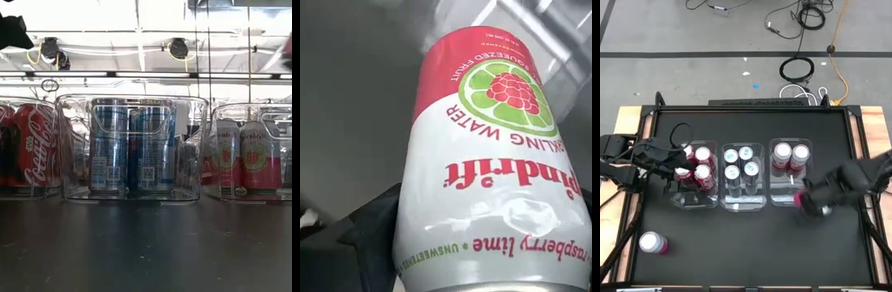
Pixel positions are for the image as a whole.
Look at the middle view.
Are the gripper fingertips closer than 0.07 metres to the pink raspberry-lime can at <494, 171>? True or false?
True.
